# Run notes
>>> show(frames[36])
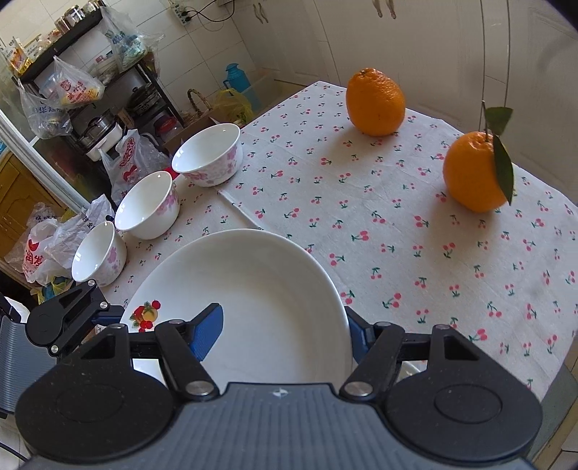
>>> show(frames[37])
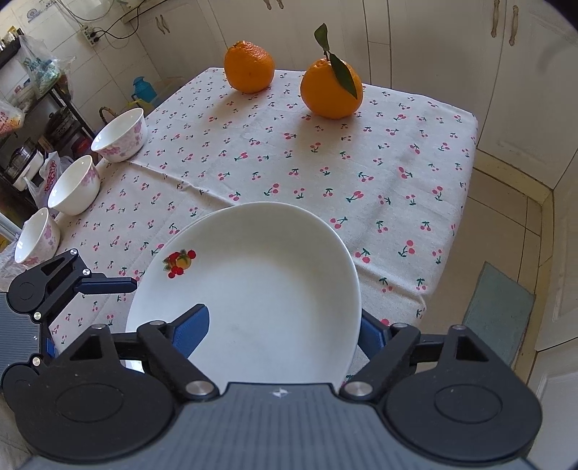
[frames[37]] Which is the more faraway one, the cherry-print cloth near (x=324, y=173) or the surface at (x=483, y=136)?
surface at (x=483, y=136)

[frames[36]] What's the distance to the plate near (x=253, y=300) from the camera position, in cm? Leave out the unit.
15.8

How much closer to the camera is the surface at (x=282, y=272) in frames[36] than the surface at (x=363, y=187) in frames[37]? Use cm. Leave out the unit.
10.5

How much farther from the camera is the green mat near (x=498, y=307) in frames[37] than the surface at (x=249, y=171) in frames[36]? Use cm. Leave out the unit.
22.3

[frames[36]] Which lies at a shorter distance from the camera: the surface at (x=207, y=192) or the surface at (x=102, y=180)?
surface at (x=207, y=192)

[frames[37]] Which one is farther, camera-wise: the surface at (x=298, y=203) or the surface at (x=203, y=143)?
surface at (x=203, y=143)

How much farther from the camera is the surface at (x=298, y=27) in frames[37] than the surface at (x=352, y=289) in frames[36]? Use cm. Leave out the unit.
56.4

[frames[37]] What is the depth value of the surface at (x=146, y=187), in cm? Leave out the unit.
34.1

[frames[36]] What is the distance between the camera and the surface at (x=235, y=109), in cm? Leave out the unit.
128.2

